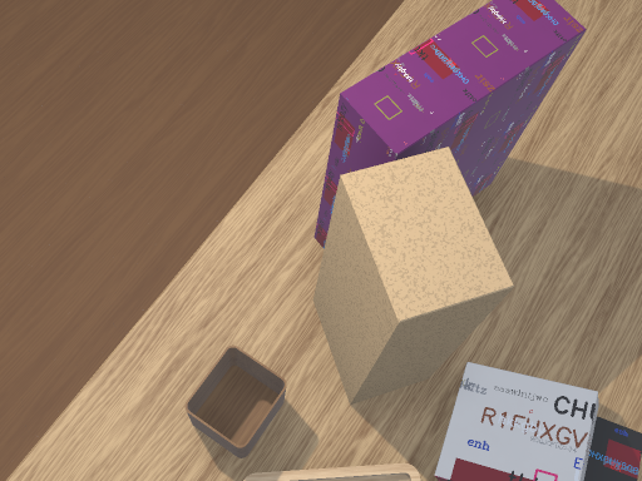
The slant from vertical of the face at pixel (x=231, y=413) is 90 degrees.
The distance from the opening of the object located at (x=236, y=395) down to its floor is 5.9cm.
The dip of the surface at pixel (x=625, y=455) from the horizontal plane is 0 degrees.
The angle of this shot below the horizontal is 65 degrees.
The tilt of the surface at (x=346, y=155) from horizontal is 90 degrees.
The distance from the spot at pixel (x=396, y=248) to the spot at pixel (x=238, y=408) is 26.4cm.
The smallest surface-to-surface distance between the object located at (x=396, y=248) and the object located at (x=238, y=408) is 5.4cm.
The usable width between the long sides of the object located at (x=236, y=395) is 5.6cm.
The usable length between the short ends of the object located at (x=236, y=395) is 6.2cm.
